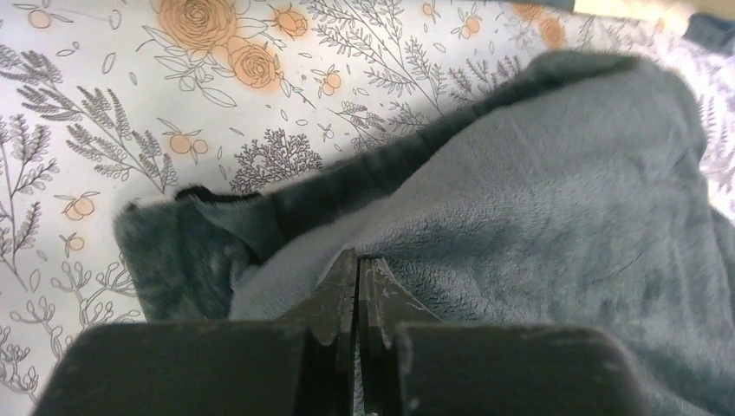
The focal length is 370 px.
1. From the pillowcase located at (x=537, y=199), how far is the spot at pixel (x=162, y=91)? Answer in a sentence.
Going straight from the pillowcase located at (x=537, y=199) to the spot at pixel (x=162, y=91) covers 0.216 m.
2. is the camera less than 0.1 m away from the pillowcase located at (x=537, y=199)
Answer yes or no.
no
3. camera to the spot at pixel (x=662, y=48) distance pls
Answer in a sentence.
Along the camera's viewing axis, the spot at pixel (x=662, y=48) is 0.391 m out.
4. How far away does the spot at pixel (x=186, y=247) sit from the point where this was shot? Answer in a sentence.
The image puts the spot at pixel (x=186, y=247) at a depth of 0.213 m.
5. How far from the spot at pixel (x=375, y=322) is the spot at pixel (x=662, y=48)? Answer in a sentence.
The actual distance between the spot at pixel (x=662, y=48) and the spot at pixel (x=375, y=322) is close to 0.483 m.
